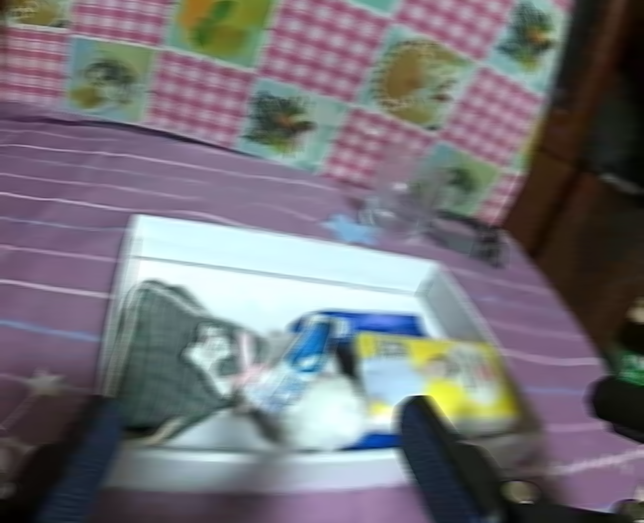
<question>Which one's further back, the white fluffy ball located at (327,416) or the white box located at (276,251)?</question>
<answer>The white box</answer>
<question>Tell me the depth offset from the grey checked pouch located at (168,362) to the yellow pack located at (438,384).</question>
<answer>74 mm</answer>
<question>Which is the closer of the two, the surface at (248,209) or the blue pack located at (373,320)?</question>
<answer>The blue pack located at (373,320)</answer>
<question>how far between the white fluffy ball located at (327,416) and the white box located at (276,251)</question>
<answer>169 mm</answer>
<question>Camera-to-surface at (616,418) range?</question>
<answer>149 mm</answer>
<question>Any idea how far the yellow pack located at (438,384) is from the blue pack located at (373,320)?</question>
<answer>87 mm</answer>
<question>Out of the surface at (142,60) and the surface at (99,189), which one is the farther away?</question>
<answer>The surface at (142,60)</answer>
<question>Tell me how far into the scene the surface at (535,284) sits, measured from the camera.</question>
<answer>547 mm</answer>
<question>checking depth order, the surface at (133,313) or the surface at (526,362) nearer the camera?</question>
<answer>The surface at (133,313)</answer>
